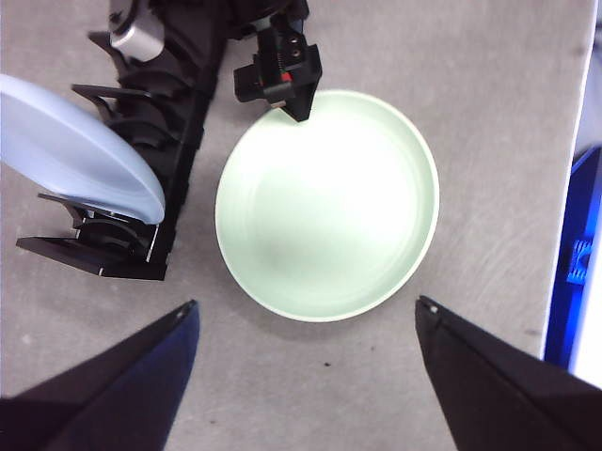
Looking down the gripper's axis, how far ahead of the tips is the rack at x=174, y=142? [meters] Roughly 0.324 m
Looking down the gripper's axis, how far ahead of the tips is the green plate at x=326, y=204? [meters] Roughly 0.252 m
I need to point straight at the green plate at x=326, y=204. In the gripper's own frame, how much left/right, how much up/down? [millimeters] Right: 17 mm, down: 44 mm
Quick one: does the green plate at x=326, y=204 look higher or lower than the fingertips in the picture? Higher
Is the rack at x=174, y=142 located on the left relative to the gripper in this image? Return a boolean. True
